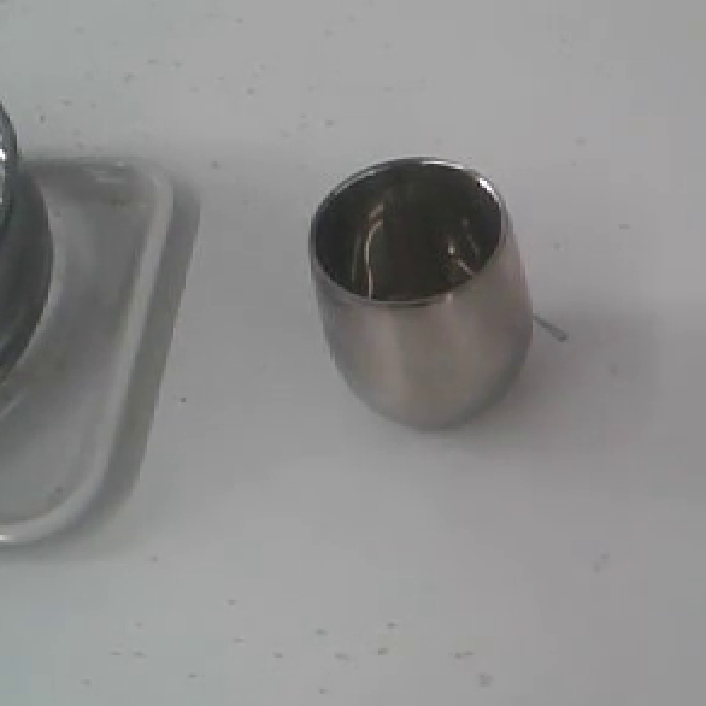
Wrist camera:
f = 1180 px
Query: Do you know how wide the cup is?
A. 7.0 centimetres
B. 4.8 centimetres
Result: A. 7.0 centimetres
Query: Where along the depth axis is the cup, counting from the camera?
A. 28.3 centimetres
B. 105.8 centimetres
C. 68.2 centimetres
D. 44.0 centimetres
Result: D. 44.0 centimetres
